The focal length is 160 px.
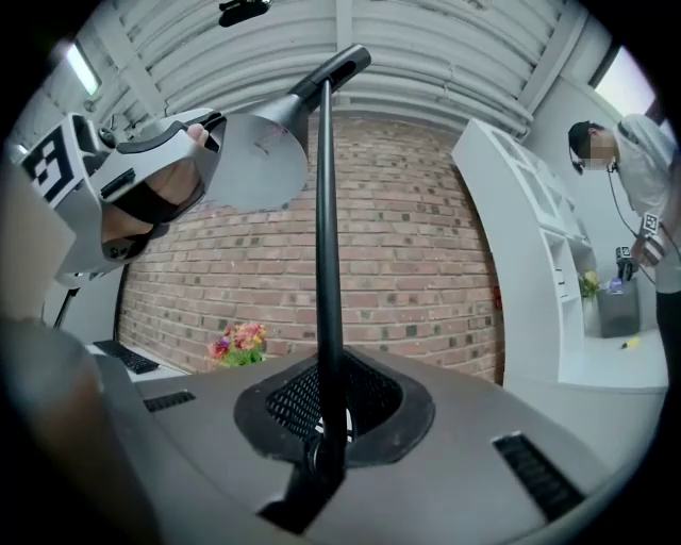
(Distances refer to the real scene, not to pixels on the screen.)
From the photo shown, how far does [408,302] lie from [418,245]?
0.790 feet

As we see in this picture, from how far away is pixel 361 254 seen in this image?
0.607m

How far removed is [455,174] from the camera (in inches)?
29.92

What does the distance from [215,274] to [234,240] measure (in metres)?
0.169

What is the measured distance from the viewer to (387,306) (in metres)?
0.552

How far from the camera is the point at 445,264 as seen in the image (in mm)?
597

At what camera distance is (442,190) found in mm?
715

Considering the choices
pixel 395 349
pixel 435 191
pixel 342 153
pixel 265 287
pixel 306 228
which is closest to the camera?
pixel 395 349

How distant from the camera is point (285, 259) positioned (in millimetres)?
602

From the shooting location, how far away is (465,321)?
0.528 meters

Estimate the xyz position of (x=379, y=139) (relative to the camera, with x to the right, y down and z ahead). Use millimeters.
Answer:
(230, -802, 833)

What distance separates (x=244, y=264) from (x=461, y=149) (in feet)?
4.008

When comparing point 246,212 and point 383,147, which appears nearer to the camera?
point 246,212

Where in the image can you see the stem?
(327, 245)

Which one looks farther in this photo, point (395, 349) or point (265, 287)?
point (265, 287)

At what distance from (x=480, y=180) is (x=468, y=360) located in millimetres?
790

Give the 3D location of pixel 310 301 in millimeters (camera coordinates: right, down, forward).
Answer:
(-113, 116, 556)

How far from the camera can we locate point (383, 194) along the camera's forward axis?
69.5cm
